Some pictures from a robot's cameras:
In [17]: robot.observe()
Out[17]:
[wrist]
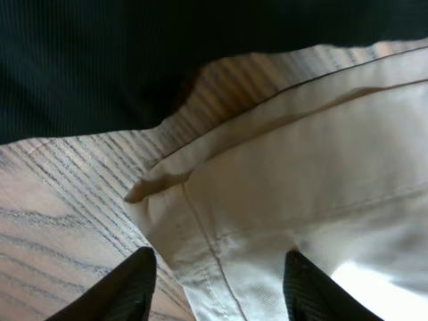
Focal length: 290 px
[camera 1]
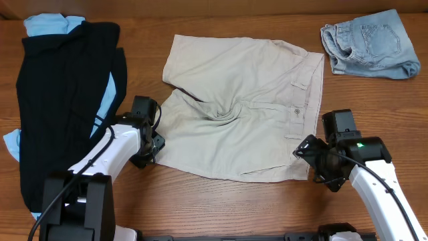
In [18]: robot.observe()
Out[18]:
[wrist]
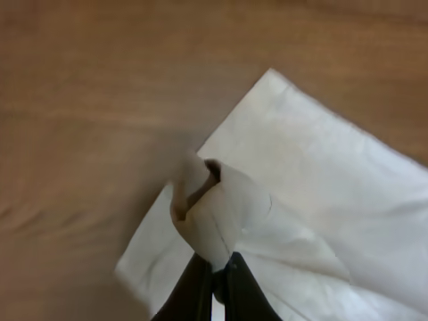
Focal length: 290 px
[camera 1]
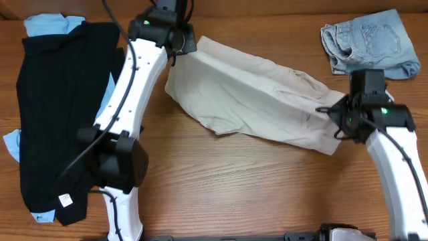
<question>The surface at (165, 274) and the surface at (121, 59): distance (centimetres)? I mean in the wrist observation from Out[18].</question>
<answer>Just about 22 cm.</answer>
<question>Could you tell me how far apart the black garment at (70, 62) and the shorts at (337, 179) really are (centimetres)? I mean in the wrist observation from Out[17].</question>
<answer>Roughly 8 cm in a straight line.</answer>
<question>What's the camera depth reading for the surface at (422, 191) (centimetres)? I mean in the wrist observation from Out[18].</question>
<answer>About 31 cm from the camera.</answer>
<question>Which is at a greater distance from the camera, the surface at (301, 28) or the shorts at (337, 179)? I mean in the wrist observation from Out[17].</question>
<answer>The more distant is the shorts at (337, 179).</answer>
